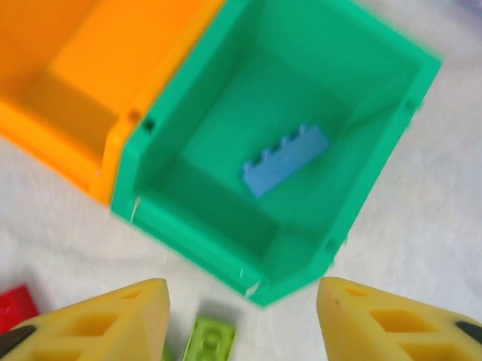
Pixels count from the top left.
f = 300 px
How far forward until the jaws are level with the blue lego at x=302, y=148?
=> Around 125mm forward.
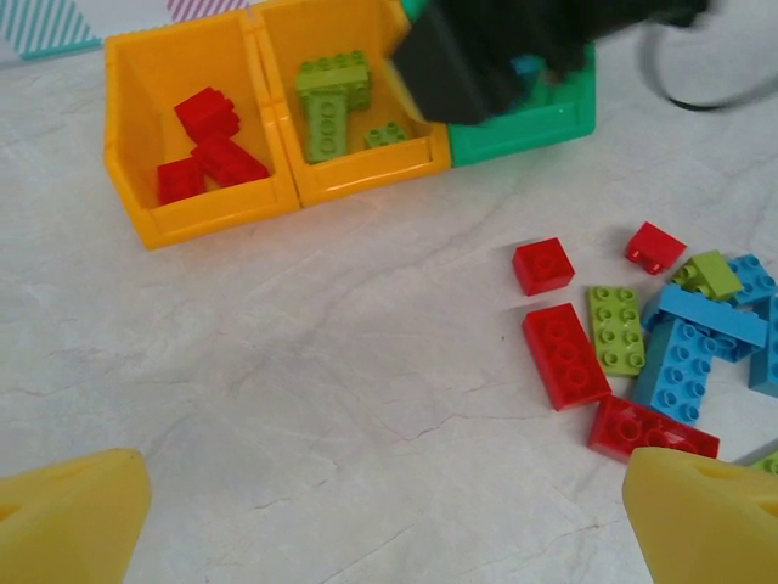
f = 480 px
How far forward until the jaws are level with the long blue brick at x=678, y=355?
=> Around 176mm forward.
